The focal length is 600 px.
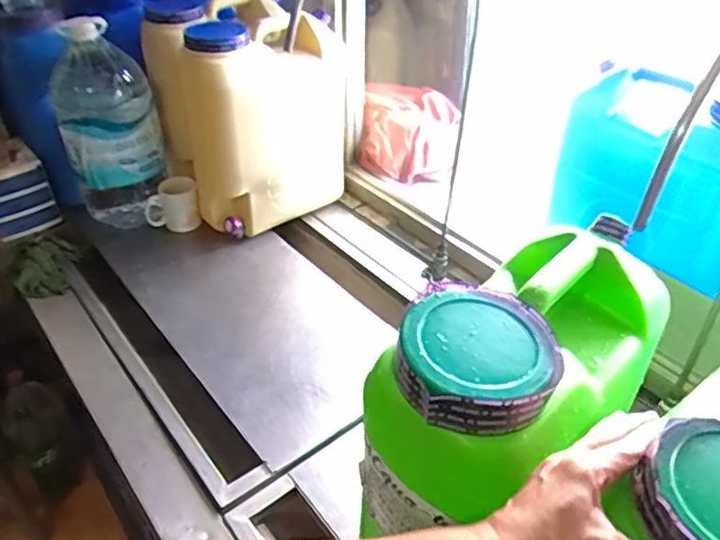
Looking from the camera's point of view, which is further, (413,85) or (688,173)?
(413,85)

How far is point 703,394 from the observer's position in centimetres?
57.9

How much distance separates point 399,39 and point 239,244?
0.624m

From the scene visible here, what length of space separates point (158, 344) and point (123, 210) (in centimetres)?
42.9

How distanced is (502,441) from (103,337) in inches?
34.58

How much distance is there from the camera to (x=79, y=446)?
1515 mm

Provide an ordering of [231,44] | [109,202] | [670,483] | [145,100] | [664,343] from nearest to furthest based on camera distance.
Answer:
[670,483], [664,343], [231,44], [145,100], [109,202]

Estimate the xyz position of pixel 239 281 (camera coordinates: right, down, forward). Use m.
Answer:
(-0.246, 0.023, 1.212)

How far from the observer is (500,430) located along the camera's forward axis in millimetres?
446

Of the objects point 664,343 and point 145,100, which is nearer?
point 664,343

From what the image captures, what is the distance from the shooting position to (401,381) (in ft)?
1.554

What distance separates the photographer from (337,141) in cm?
142.8

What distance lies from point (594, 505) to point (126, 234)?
1.247 meters

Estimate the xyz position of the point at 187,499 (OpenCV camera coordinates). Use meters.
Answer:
(-0.248, 0.329, 0.852)

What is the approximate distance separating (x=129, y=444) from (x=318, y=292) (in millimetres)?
448

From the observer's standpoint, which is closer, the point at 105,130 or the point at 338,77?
the point at 105,130

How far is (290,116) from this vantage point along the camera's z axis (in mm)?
1285

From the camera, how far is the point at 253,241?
1350mm

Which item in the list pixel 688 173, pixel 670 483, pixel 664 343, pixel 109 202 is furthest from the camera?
pixel 109 202

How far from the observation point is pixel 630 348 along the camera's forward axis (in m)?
0.582

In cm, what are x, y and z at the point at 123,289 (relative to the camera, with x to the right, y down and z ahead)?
(-49.6, 4.1, 123.9)

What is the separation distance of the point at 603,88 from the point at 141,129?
90.1 cm

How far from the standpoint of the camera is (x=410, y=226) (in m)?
1.422
